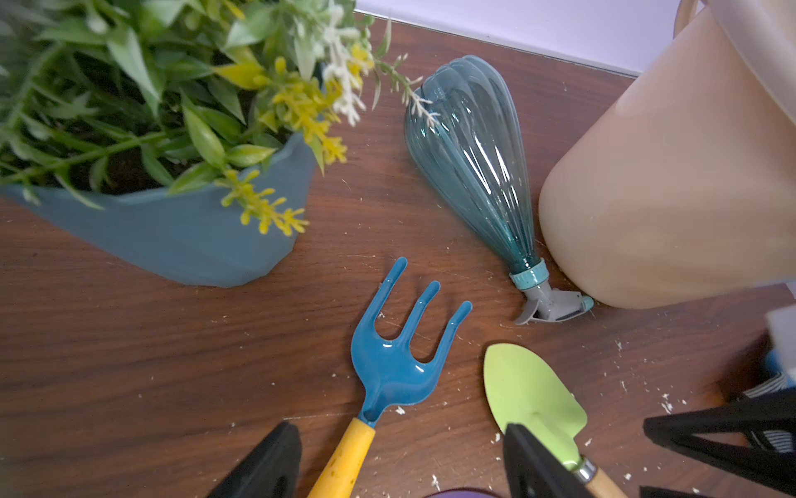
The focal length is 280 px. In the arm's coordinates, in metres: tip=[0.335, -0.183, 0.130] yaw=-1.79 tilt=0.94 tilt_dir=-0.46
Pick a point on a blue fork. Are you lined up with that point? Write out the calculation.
Blue fork: at (394, 366)
Going straight down, the gripper lands at: (347, 415)
Error right in the image ≈ 0.031 m
Error up in the image ≈ 0.030 m
Image right, in the arm's axes = (cos(yaw), sin(yaw)) = (cos(-1.79), sin(-1.79)) = (-0.217, -0.976)
Image up, in the arm's axes = (-sin(yaw), cos(yaw)) = (0.976, -0.217)
Move = error right × image right + error up × image up = 0.031 × (-0.217, -0.976) + 0.030 × (0.976, -0.217) = (0.023, -0.037) m
Goal = tip + move = (0.335, -0.183) + (0.023, -0.037) = (0.358, -0.220) m
Distance to move = √(0.023² + (-0.037)²) = 0.044 m
Lined up (within 0.02 m)? 0.044 ≥ 0.02, so no
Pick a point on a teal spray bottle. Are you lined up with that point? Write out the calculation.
Teal spray bottle: at (478, 172)
Going straight down, the gripper lands at: (347, 415)
Error right in the image ≈ 0.086 m
Error up in the image ≈ 0.168 m
Image right, in the arm's axes = (cos(yaw), sin(yaw)) = (cos(-1.79), sin(-1.79)) = (-0.217, -0.976)
Image up, in the arm's axes = (-sin(yaw), cos(yaw)) = (0.976, -0.217)
Move = error right × image right + error up × image up = 0.086 × (-0.217, -0.976) + 0.168 × (0.976, -0.217) = (0.145, -0.120) m
Goal = tip + move = (0.335, -0.183) + (0.145, -0.120) = (0.480, -0.303) m
Distance to move = √(0.145² + (-0.120)²) = 0.188 m
Lined up (within 0.02 m)? 0.188 ≥ 0.02, so no
